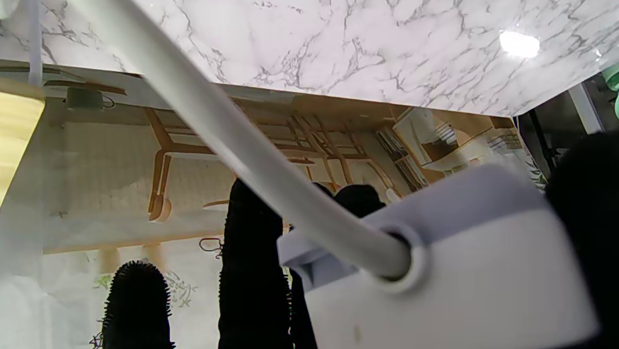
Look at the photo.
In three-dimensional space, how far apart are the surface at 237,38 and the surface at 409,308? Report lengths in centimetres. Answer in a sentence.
The surface at 237,38 and the surface at 409,308 sit about 40.0cm from each other.
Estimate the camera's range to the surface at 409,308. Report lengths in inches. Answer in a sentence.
Looking through the camera, the surface at 409,308 is about 2.4in away.
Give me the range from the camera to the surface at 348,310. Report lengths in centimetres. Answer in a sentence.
Seen from the camera, the surface at 348,310 lies at a depth of 6.9cm.
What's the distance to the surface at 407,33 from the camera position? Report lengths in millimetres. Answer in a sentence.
Along the camera's viewing axis, the surface at 407,33 is 452mm out.
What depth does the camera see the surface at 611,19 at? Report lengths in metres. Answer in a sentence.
The distance from the camera to the surface at 611,19 is 0.497m.
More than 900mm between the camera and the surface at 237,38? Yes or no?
no
